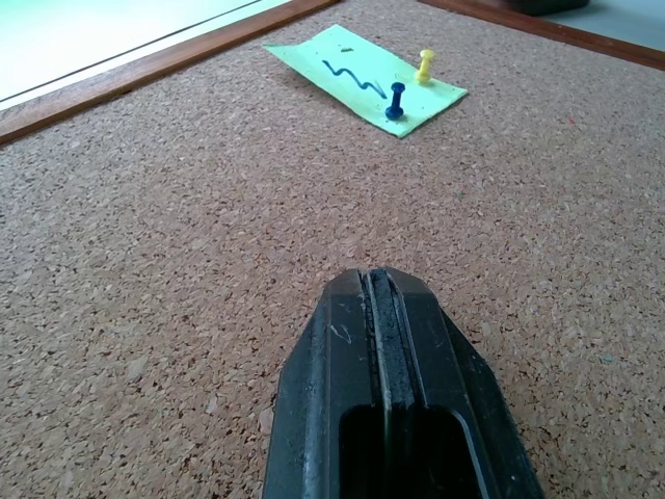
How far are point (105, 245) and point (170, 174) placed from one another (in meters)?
0.035

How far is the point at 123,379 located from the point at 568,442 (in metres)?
0.100

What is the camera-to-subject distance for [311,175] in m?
0.143

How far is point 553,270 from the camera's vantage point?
11.9 centimetres

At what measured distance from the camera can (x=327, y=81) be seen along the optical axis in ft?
0.607

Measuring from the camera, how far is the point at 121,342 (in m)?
0.100

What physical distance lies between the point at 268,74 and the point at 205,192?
8.4 centimetres

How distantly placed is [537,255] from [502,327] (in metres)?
0.031

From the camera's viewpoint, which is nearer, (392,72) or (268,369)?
(268,369)

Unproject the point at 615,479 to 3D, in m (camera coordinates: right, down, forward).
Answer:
(0.058, 0.047, 0.083)

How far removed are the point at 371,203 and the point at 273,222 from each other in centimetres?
3.3

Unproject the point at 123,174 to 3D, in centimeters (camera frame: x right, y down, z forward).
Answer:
(-7.2, -2.7, 14.0)

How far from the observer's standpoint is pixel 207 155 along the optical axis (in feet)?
0.488

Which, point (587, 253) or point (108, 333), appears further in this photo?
point (587, 253)

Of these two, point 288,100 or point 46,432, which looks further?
point 288,100

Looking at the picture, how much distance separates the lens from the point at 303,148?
0.154 meters

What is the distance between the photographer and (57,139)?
5.98 inches

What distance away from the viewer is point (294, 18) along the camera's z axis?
0.233 meters

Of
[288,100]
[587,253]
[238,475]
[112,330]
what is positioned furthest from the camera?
[288,100]

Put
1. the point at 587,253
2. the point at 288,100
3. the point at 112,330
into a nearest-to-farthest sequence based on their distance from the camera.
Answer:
the point at 112,330 → the point at 587,253 → the point at 288,100

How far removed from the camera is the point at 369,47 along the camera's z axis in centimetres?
21.0

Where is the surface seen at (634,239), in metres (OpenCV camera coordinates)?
(0.096, -0.004, 0.128)

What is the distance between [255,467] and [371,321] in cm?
3.9
